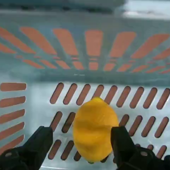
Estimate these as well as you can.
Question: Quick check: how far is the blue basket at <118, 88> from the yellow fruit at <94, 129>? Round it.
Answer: ~3 inches

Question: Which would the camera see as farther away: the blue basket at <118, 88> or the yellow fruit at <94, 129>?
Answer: the blue basket

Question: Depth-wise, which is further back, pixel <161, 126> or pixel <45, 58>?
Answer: pixel <161, 126>

